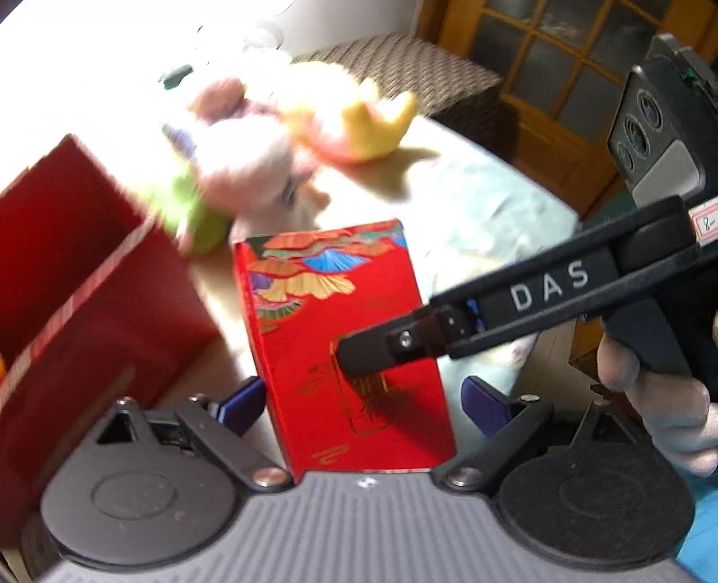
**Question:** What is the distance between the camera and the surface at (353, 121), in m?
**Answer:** 0.275 m.

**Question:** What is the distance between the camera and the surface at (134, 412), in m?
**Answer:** 0.079 m.

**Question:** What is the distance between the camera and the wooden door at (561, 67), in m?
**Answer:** 0.865 m.

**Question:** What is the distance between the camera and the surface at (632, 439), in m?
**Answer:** 0.063 m.

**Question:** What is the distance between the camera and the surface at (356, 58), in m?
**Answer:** 0.768 m.

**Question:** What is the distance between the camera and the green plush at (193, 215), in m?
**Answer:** 0.221 m.

